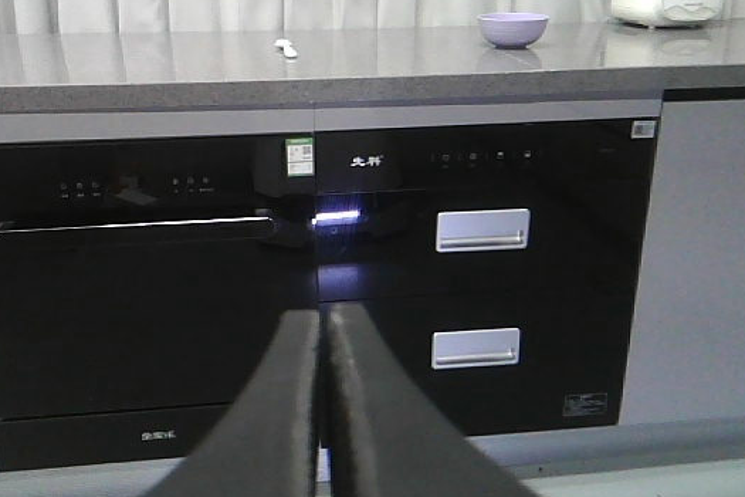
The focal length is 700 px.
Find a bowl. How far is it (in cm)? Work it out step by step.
Position in the image: (510, 30)
Opposite edges: (480, 30), (544, 30)
Size in pixels = 544 − 480 = 64 px
Physical size ≈ 11.6 cm
Depth = focal length × physical size ÷ size in pixels = 700 × 11.6 ÷ 64 = 126.9 cm
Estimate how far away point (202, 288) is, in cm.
120.2
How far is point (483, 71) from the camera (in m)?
1.14
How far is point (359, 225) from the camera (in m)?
1.20
